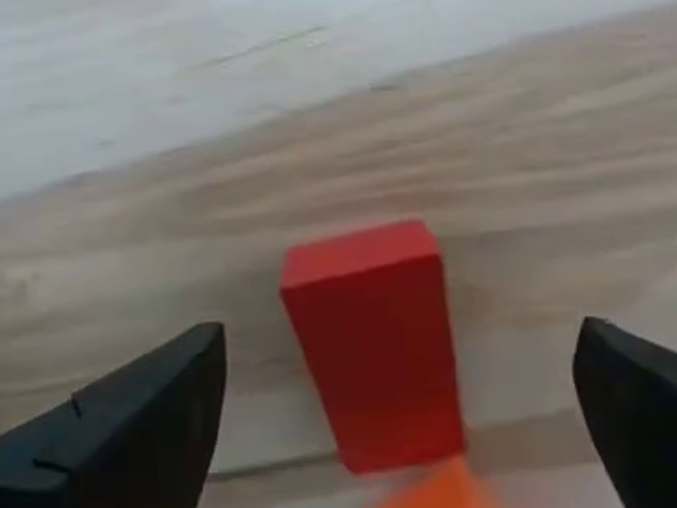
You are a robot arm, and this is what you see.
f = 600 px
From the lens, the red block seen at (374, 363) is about 12.9 cm away.
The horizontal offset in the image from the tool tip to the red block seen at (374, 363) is 0.3 cm left.
